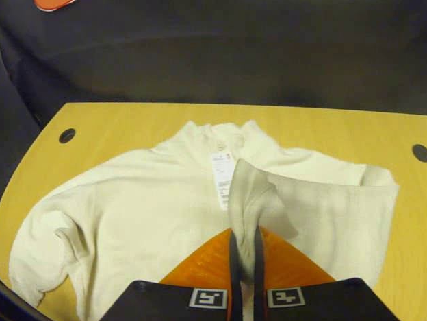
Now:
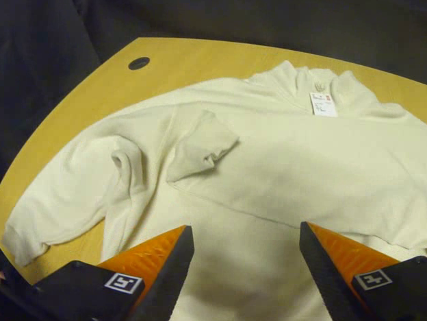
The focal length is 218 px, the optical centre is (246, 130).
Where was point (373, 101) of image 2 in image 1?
[275, 149]
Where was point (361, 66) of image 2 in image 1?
[269, 106]
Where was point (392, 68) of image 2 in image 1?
[302, 101]
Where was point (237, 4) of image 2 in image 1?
[140, 65]
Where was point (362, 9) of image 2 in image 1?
[257, 51]
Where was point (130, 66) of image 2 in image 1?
[60, 138]
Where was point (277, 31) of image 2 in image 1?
[181, 87]
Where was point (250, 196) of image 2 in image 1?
[163, 259]
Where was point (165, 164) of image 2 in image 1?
[97, 233]
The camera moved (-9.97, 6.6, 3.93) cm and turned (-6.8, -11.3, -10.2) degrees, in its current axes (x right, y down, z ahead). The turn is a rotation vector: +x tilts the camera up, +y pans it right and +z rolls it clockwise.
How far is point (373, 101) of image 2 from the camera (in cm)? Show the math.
In image 1: (275, 149)
Lens distortion: too large to triangulate
Depth by eye ≈ 33.6 cm
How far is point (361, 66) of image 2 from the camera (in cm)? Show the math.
In image 1: (269, 106)
Lens distortion: too large to triangulate
Depth by eye ≈ 43.7 cm
